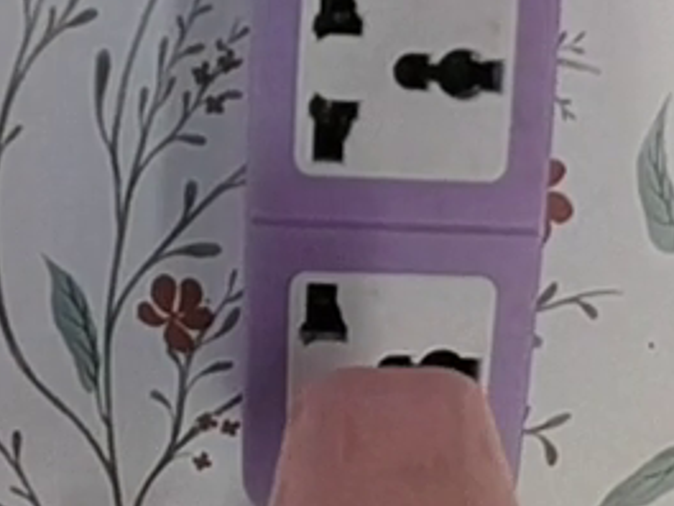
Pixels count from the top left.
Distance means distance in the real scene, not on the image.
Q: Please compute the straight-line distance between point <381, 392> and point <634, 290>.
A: Approximately 8.9 centimetres
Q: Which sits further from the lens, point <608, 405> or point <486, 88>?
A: Point <608, 405>
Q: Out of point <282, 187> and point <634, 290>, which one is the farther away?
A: Point <634, 290>
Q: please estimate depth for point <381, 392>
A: Approximately 10.8 centimetres
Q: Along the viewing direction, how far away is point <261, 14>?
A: Approximately 13.0 centimetres
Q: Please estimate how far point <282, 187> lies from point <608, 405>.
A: Approximately 9.3 centimetres
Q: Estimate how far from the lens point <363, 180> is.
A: Approximately 13.7 centimetres
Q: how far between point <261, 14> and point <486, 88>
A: Approximately 3.7 centimetres
